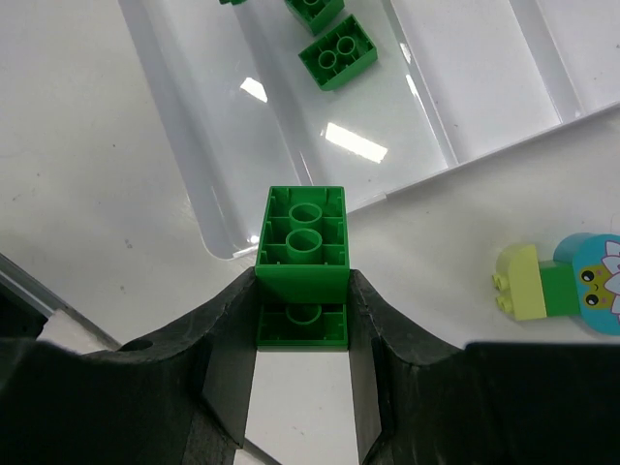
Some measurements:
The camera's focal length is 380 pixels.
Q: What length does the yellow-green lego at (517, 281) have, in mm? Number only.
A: 50
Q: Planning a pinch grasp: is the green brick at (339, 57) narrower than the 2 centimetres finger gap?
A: nope
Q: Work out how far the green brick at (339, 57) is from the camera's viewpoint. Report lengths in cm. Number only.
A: 27.6
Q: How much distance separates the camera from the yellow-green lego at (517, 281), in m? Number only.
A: 0.245
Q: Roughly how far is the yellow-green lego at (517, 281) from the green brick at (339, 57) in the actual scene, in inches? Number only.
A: 7.8
